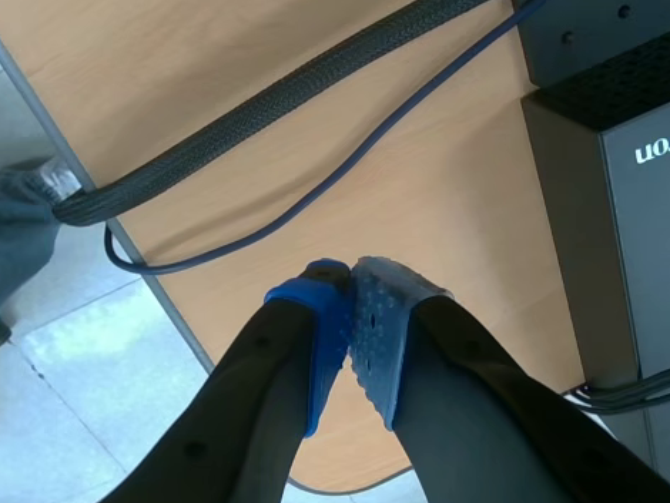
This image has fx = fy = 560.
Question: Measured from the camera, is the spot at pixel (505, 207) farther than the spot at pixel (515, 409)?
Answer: Yes

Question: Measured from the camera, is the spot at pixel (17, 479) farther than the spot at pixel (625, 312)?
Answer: Yes

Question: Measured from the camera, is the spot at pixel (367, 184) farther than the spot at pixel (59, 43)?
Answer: Yes

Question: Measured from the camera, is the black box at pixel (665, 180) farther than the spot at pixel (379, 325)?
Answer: Yes

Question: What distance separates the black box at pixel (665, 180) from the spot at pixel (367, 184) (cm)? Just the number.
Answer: 14.2

